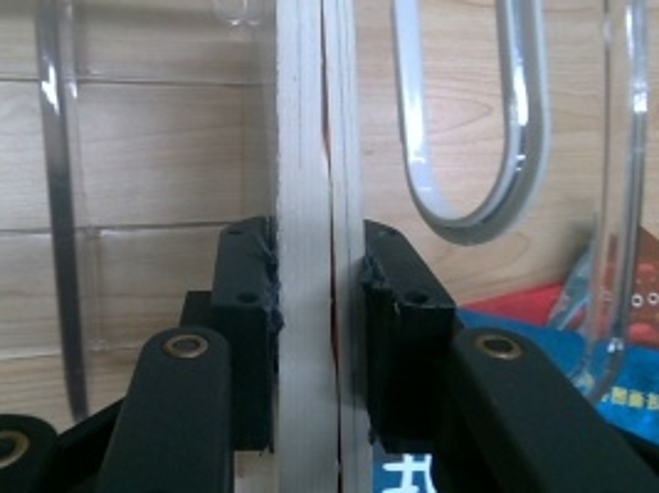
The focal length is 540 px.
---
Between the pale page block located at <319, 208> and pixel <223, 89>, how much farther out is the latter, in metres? approx. 0.113 metres
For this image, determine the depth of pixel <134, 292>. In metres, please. approx. 0.194 metres
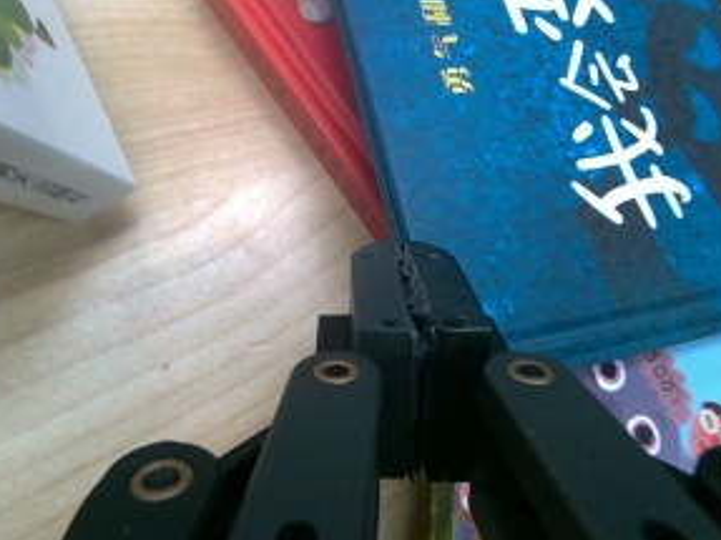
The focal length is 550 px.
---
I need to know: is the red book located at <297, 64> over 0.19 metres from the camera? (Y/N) N
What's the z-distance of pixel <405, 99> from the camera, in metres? approx. 0.126 metres
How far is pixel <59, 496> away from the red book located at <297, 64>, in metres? approx. 0.109 metres
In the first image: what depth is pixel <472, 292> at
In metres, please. approx. 0.254 metres
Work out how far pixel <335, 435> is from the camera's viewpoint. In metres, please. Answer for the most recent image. approx. 0.061 metres
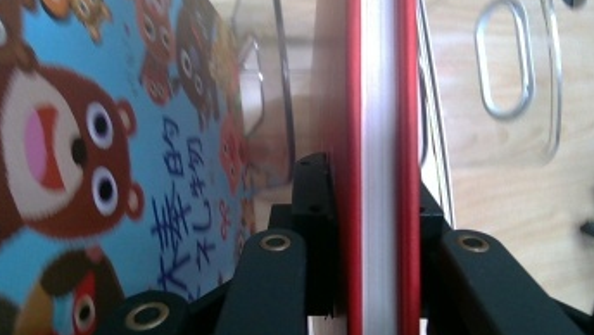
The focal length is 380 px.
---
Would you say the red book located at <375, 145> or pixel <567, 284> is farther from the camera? pixel <567, 284>
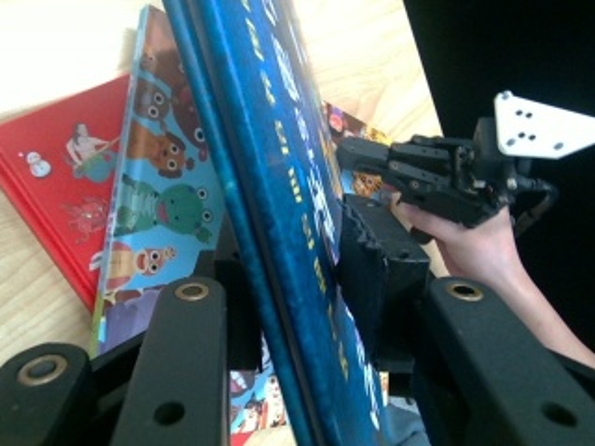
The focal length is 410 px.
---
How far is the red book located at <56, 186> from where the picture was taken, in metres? approx. 0.203 metres
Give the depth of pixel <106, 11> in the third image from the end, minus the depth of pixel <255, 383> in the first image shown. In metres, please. 0.052 metres
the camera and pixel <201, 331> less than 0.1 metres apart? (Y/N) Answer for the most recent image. Y
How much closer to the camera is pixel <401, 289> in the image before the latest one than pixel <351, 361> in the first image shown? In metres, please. 0.028 metres
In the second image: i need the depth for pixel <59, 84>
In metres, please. approx. 0.100 metres
